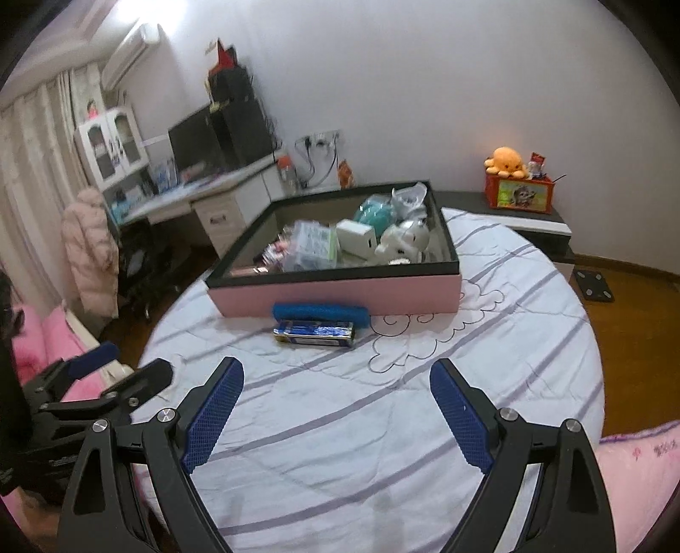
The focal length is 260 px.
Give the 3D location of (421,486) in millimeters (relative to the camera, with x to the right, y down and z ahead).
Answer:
(57, 127, 130)

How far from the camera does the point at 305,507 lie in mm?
134

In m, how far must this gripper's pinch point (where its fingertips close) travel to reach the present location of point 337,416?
0.085

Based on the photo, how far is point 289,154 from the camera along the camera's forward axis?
1.378 metres

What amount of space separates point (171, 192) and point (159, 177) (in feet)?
1.505

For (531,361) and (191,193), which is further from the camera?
(191,193)

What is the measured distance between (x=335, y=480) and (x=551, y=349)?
0.212 metres

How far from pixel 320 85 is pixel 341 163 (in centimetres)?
46.7

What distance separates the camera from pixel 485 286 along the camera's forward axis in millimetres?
252

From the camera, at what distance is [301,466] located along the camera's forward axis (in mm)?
160

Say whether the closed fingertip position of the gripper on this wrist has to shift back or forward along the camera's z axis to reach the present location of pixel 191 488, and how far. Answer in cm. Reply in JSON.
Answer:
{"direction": "back", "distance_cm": 8.4}

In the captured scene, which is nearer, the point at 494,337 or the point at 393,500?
the point at 393,500

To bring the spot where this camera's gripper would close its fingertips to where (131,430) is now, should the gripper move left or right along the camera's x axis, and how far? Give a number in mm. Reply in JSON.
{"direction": "left", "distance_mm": 69}

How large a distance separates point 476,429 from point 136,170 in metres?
2.691

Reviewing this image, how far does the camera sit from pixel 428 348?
0.713 ft

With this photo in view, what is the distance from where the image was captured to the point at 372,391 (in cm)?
19.9

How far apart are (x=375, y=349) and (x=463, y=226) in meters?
0.243

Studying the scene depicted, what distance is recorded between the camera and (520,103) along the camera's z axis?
2.465 ft

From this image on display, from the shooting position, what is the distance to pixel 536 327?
195 millimetres

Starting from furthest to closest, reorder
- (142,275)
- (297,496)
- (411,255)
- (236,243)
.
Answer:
(142,275) > (236,243) > (411,255) > (297,496)

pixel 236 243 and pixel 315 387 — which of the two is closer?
pixel 315 387

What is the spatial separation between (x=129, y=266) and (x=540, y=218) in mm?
2478

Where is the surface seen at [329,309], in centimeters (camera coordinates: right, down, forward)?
(-0.5, 1.7, 25.7)

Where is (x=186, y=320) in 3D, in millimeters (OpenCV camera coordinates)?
(-208, 39, 326)

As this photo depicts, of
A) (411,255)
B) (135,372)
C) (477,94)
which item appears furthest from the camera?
(477,94)

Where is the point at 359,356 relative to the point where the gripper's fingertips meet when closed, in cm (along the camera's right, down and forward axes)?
(2.1, 2.1, 10.1)

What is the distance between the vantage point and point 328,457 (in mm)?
163
